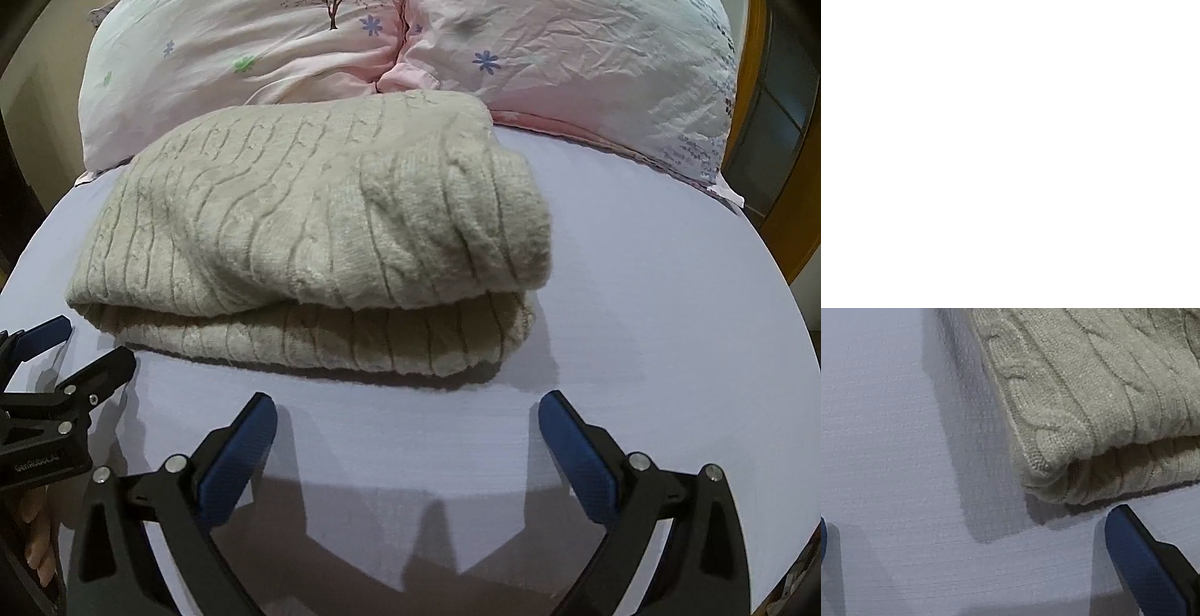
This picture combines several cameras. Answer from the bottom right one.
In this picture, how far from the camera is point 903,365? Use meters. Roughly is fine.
Depth: 0.15 m.
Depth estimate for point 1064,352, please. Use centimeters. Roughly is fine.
I'd estimate 10 cm.
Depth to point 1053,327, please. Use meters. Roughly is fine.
Somewhere near 0.10 m.
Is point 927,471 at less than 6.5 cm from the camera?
No.
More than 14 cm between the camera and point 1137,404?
No.
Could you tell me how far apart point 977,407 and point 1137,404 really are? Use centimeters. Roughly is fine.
The distance is about 7 cm.
